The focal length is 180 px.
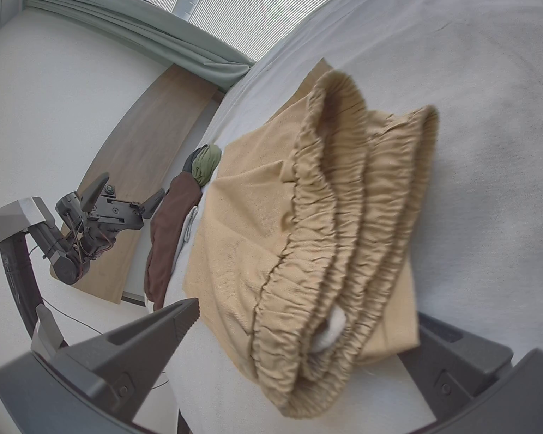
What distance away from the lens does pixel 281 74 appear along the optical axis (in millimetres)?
345

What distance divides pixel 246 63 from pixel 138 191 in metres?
1.027

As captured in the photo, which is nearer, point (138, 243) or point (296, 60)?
point (296, 60)

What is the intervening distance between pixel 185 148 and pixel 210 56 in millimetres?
638

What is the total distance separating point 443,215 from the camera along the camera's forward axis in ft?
0.207

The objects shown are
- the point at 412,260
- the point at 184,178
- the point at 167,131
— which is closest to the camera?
the point at 412,260

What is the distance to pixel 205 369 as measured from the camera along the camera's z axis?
0.162 metres

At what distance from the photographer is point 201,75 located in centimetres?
101.1

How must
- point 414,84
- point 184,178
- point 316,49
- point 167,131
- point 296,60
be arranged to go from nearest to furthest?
1. point 414,84
2. point 316,49
3. point 296,60
4. point 184,178
5. point 167,131

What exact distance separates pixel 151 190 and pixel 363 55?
1.021 m

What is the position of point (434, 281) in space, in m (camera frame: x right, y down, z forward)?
(0.069, 0.028, 0.059)

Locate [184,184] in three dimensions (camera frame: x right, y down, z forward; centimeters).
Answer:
(-25.7, -9.3, 50.7)

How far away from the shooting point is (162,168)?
90.8cm

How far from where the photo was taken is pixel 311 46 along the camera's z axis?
0.291 meters

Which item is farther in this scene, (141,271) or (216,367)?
(141,271)

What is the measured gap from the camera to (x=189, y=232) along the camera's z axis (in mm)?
409

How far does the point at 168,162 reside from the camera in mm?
932

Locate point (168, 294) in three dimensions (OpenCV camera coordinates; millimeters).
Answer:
(-240, 179, 378)

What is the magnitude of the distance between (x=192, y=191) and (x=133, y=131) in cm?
78.8

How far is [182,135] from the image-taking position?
0.995 metres

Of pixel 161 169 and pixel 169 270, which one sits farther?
pixel 161 169

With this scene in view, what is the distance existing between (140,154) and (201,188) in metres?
0.690

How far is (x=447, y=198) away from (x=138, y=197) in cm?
107.3
